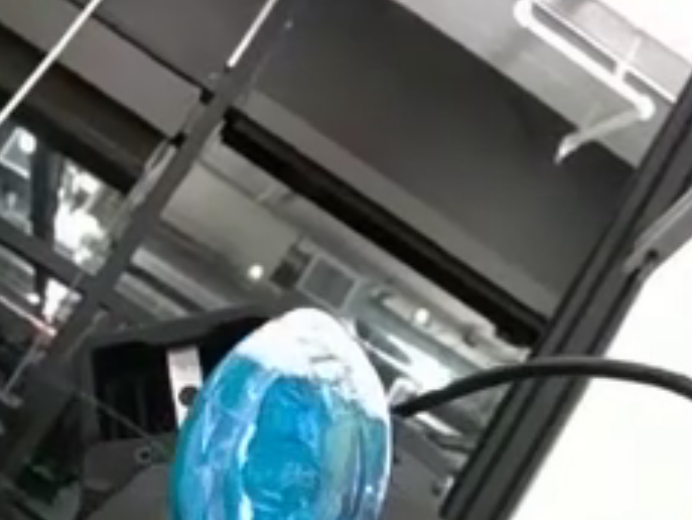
[request] What depth does the camera see the point at 89,179 at?
[reply] 3.53 m
[request] In the actual world, the point at 34,116 is how far from the point at 74,252?
[reply] 0.51 m
[request] What's the range from the camera to the point at 74,252?
[reply] 3.49 m
[request] Find the distance between the point at 125,170 and the camera.
[reply] 3.48 m
[request] How far from the camera would you say the point at 234,80 is?
[reply] 3.46 m
[request] The point at 125,170 to the point at 234,80, how far?
[reply] 0.50 m
[request] Estimate, in the real 3D scene, the distance from the point at 349,16 to the point at 89,179.
[reply] 1.10 m
[request] What depth would a depth sensor at the camera report for the point at 34,116?
[reply] 3.42 m
